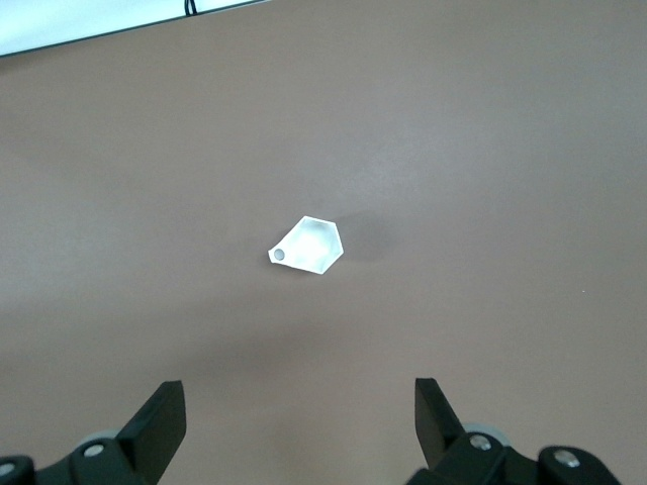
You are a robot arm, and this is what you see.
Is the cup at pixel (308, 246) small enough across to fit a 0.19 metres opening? yes
